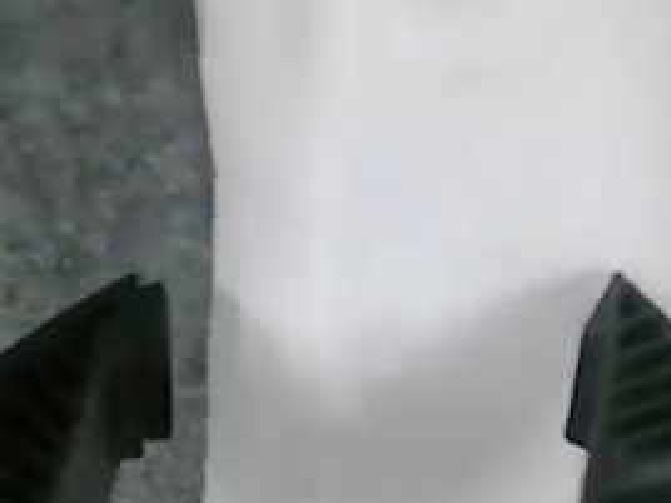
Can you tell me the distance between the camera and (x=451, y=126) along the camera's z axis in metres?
0.121

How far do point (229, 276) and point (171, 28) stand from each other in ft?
0.105

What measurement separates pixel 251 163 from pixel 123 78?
0.017 metres

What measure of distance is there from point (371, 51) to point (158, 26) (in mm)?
22

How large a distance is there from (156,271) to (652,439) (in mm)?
60

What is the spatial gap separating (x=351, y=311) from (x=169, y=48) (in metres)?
0.038

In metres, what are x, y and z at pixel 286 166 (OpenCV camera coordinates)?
(-0.005, -0.009, 0.125)

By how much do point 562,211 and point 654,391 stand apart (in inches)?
0.92

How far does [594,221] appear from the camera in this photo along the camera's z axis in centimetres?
12.5

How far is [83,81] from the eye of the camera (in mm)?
122

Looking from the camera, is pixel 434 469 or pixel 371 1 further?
pixel 434 469

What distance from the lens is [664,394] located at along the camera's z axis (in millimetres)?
110

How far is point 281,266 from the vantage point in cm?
13.2

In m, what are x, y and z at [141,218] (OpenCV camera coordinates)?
(-0.023, -0.004, 0.132)

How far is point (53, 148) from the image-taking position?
0.127 m

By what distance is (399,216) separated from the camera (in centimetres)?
12.7

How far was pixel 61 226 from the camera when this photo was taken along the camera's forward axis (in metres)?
0.134

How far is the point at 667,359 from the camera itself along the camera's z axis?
114 millimetres

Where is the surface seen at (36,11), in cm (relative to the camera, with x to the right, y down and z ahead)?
(-3.2, -2.6, 11.7)

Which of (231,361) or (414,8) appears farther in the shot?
(231,361)
